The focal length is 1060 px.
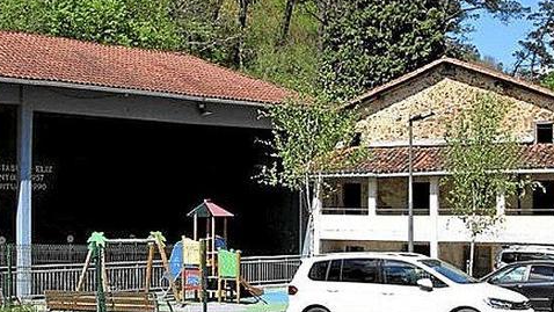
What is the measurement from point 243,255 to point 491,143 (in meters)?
11.1

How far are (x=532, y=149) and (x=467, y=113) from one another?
285 cm

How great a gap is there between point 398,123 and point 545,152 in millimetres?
7401

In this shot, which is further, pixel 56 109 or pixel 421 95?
pixel 421 95

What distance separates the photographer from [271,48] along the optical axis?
6715cm

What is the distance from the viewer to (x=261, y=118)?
126ft

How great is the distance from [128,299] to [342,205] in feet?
83.2

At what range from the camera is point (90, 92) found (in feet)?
106

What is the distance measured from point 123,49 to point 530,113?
53.0 ft

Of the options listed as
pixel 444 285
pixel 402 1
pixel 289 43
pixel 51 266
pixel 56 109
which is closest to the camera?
pixel 444 285

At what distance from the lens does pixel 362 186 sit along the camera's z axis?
4550 centimetres

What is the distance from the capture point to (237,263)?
2890cm

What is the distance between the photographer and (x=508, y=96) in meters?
42.6

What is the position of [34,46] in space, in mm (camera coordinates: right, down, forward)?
(-7976, -3576, 34986)

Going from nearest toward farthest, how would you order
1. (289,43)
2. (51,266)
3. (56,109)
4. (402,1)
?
(51,266)
(56,109)
(402,1)
(289,43)

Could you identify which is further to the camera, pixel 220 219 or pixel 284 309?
pixel 220 219

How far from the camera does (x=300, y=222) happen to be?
42.2 m

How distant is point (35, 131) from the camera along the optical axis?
4009 cm

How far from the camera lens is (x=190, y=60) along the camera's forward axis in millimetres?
42033

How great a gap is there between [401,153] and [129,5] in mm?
19683

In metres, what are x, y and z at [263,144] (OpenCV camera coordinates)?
(-0.52, -0.45, 41.16)

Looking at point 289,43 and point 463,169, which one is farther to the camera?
point 289,43

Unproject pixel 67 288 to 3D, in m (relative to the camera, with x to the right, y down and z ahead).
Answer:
(-4.87, 3.08, 24.64)
